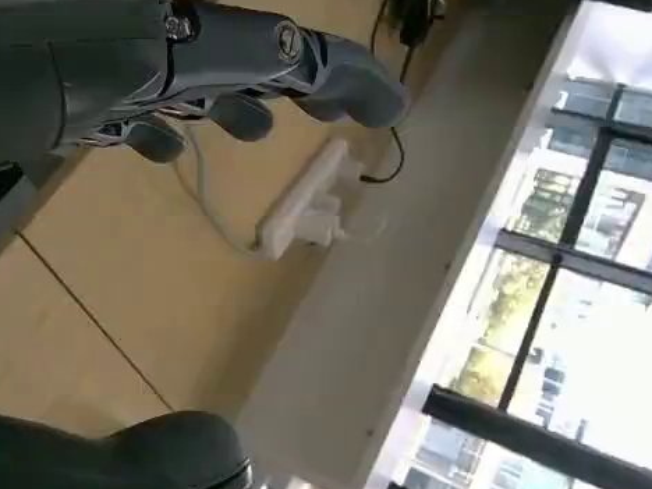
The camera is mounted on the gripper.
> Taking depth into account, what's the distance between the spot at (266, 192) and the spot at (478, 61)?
0.437 m
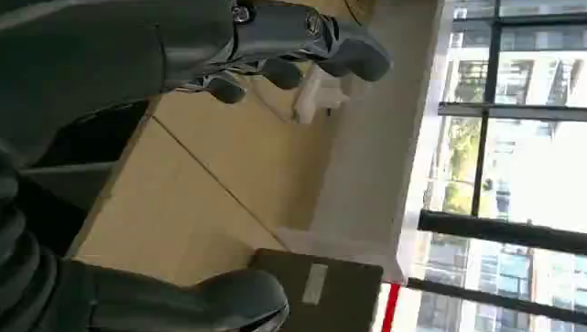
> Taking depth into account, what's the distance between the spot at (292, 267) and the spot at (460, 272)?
1.625 m
